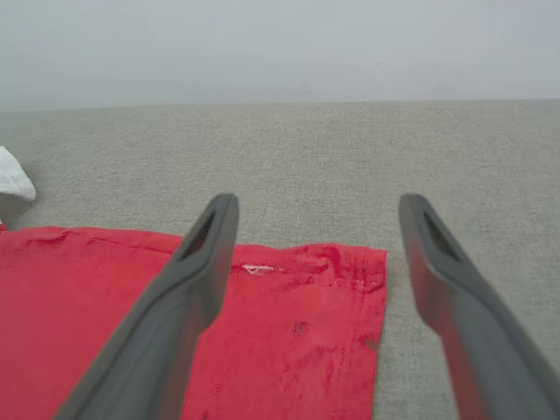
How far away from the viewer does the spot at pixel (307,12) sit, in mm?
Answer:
approx. 518 mm
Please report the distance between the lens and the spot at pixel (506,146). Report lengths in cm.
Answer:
approx. 32.0 cm
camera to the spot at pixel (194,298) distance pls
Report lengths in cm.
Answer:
approx. 8.0 cm
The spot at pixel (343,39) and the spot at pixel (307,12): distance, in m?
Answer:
approx. 0.060 m
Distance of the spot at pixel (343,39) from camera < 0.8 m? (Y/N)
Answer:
Y
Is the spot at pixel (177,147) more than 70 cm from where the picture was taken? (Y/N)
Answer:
N
